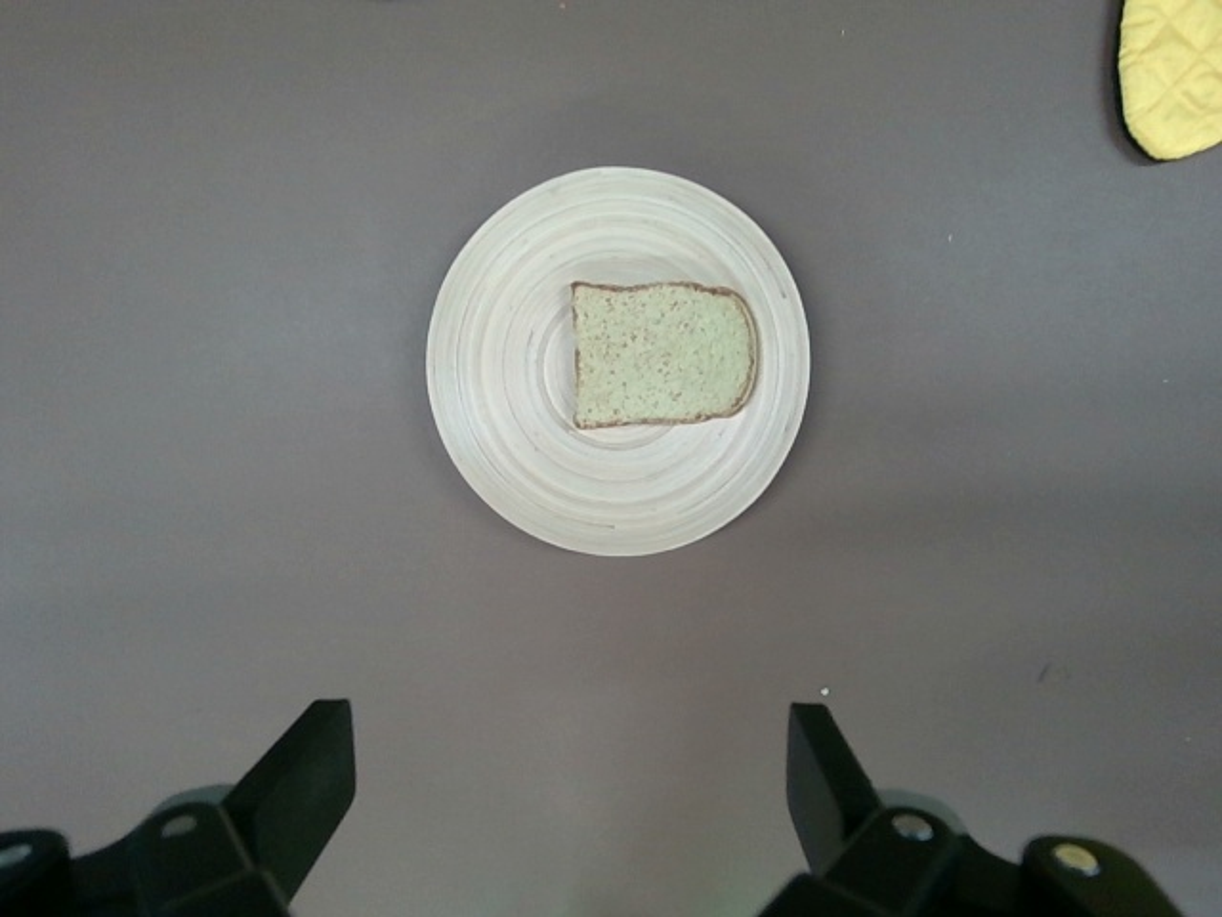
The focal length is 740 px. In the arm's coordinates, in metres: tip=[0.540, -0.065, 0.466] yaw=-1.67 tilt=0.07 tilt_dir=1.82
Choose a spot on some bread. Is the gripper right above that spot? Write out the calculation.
Bread: pixel (669, 354)
Going straight down, the gripper lands at: (639, 480)
Offset right in the image: about 0.026 m
Offset up in the image: about 0.102 m
Image right, in the arm's axes = (cos(yaw), sin(yaw)) = (cos(-1.67), sin(-1.67)) = (-0.099, -0.995)
Image up, in the arm's axes = (-sin(yaw), cos(yaw)) = (0.995, -0.099)
Move = offset right * image right + offset up * image up = 0.026 * (-0.099, -0.995) + 0.102 * (0.995, -0.099) = (0.099, -0.036) m
Goal = tip + move = (0.540, -0.065) + (0.099, -0.036) = (0.639, -0.101) m
Distance to move = sqrt(0.099^2 + (-0.036)^2) = 0.105 m
Lined up (within 0.02 m)? 0.105 >= 0.02, so no
